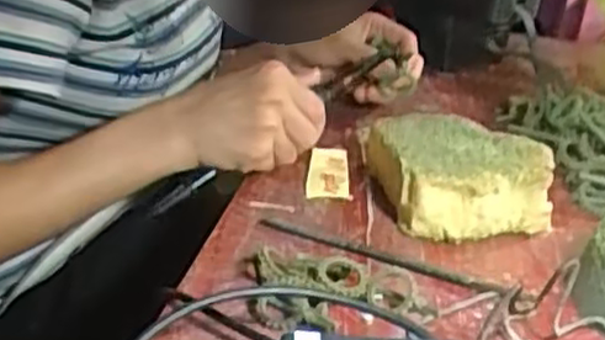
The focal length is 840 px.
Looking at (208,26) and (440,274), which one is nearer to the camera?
(440,274)

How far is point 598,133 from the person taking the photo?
672 mm

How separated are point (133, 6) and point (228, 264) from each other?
0.739 feet

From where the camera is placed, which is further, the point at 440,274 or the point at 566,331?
the point at 440,274

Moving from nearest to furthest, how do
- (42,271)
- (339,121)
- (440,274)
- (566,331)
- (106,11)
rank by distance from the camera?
(566,331) < (440,274) < (106,11) < (42,271) < (339,121)

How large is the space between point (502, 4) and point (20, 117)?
0.454 m

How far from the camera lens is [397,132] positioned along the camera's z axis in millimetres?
579

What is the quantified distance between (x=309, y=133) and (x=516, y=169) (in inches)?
5.63

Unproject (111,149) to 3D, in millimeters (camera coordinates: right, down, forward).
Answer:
(-124, -13, 541)

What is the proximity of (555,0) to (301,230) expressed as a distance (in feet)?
2.186

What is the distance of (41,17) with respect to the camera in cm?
49.9

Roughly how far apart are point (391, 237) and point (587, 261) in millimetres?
119

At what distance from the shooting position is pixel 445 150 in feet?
1.819

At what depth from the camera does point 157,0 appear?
65.6 cm

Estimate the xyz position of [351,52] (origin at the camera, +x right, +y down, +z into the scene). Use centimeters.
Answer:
(4.0, -9.6, 70.6)

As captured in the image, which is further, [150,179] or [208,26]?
[208,26]

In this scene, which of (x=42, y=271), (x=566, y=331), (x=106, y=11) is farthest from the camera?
(x=42, y=271)

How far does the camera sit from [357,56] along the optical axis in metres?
0.713

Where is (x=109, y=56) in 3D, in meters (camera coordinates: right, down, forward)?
(-0.136, -0.080, 0.589)

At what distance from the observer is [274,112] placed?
57.0cm

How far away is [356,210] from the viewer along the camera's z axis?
56.4 cm

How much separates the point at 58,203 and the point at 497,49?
0.477 metres

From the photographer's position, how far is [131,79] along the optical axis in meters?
0.616
